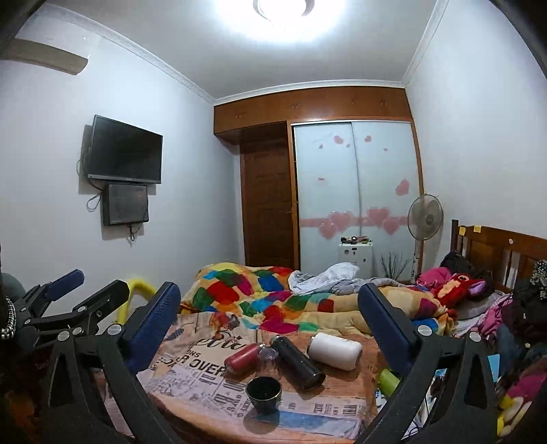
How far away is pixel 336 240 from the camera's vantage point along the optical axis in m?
2.295

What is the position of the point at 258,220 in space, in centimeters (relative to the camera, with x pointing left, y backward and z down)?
(12.4, -321.2, -8.6)

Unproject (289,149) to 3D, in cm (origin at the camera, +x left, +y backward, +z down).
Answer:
(-26.1, -233.4, -88.5)

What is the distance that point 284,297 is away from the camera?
1.101m

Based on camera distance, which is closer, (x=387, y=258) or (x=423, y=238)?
(x=423, y=238)

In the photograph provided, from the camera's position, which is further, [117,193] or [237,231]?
[237,231]

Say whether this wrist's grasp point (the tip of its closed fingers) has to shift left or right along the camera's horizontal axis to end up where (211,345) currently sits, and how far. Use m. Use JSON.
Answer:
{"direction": "left", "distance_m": 0.184}

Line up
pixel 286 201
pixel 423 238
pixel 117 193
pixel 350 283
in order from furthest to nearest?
pixel 286 201 → pixel 423 238 → pixel 117 193 → pixel 350 283

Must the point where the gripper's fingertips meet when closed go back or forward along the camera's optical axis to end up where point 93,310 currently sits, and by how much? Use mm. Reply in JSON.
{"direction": "back", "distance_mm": 29}

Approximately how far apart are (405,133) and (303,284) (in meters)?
2.111

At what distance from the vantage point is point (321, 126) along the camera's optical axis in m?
2.226

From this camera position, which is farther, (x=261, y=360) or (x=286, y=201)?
(x=286, y=201)

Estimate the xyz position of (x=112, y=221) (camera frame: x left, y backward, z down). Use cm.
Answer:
(103.5, -114.3, -3.3)

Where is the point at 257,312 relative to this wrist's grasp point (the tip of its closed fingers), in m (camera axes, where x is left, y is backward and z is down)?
(0.047, -0.897, 0.409)

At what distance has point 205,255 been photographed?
7.915 feet

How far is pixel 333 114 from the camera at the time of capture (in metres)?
2.131

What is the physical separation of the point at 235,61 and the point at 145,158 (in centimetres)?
133.8

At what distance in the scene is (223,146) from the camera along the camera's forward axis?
287.1 centimetres

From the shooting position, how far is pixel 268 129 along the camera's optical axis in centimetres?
256.8

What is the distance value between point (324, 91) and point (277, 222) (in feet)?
6.376

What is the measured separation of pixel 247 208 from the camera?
324.7cm

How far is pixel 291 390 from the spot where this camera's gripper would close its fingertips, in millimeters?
457

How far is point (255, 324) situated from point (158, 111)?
6.319ft

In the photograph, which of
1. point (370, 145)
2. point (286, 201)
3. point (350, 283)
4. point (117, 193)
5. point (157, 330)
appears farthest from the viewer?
point (286, 201)

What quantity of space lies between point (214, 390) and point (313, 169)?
2.284 metres

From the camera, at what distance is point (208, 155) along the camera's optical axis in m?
2.492

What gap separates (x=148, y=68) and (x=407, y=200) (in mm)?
3006
